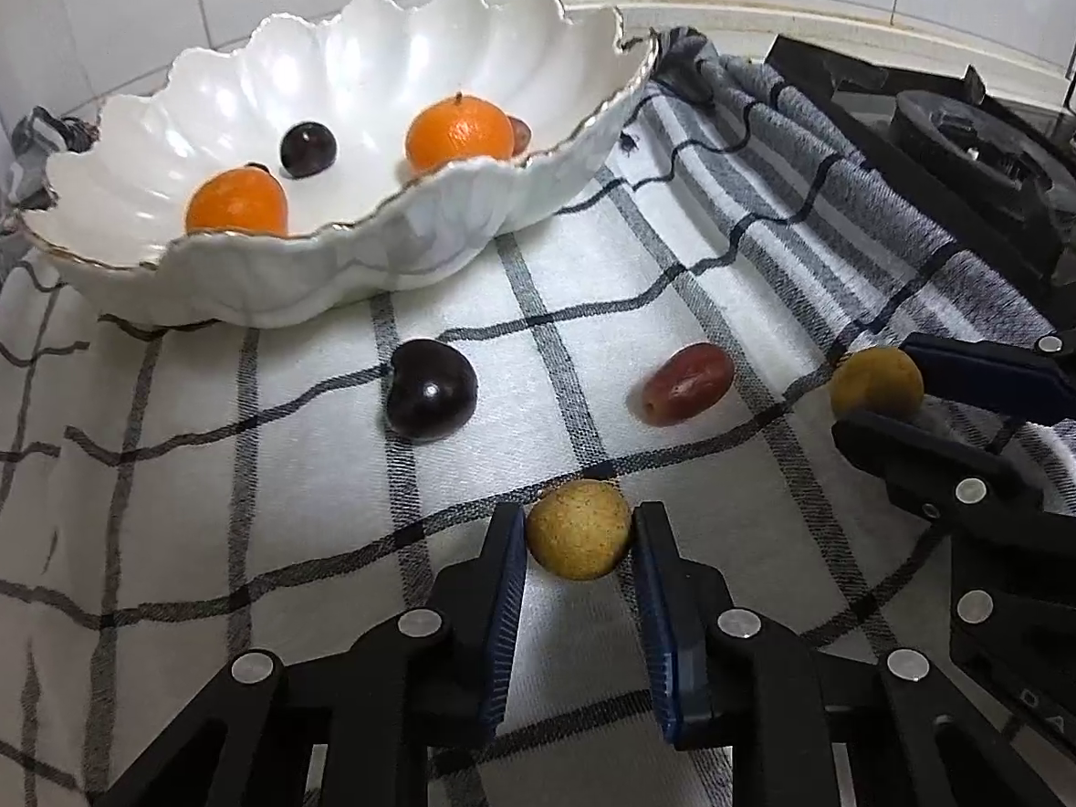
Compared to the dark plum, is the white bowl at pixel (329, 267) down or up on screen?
Up
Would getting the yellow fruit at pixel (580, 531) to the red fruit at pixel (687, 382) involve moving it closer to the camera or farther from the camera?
Farther
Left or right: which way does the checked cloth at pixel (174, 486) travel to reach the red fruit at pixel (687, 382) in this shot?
Right
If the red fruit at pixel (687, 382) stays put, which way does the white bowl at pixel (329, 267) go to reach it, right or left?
Right
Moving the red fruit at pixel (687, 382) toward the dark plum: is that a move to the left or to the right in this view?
Left
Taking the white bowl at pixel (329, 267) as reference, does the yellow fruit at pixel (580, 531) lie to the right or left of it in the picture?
Right
